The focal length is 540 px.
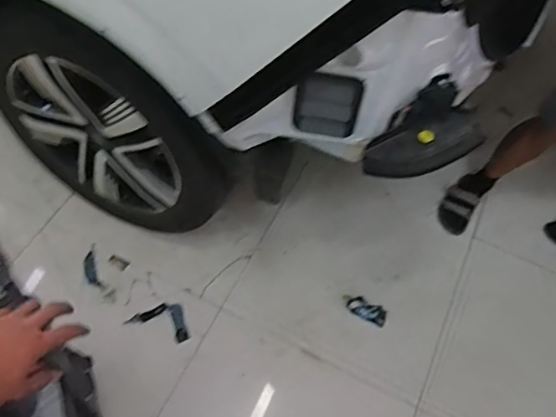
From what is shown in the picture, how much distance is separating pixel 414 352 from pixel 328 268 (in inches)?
13.44

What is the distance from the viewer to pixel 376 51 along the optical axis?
2.865ft

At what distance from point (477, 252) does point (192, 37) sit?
1.25 metres

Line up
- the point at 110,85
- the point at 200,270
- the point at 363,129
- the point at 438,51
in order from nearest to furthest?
the point at 438,51 → the point at 363,129 → the point at 110,85 → the point at 200,270

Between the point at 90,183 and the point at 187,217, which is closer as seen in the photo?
the point at 187,217

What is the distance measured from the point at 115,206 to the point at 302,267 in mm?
589

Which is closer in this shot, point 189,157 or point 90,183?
point 189,157

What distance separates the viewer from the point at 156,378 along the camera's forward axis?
56.44 inches

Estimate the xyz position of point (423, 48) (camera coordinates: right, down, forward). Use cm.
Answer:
(24.0, -26.5, 89.3)

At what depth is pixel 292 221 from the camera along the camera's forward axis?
1.67 metres

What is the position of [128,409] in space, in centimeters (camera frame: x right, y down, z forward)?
(-38.4, 51.8, 137.8)

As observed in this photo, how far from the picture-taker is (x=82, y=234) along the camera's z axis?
1632 millimetres

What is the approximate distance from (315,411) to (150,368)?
0.45m

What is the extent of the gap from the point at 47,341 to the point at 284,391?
3.061ft

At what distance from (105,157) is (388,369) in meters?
0.97

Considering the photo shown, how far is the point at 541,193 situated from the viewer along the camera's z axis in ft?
5.88

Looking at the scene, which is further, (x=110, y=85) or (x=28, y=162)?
(x=28, y=162)

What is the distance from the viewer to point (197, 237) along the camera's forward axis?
5.439ft

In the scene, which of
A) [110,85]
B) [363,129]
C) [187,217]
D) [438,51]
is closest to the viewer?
[438,51]

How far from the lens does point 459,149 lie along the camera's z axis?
1040 mm

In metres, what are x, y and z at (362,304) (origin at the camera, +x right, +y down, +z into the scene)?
(0.247, 0.281, 1.579)

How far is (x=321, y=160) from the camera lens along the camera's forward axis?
175.0 cm

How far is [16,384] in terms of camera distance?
1.867 ft
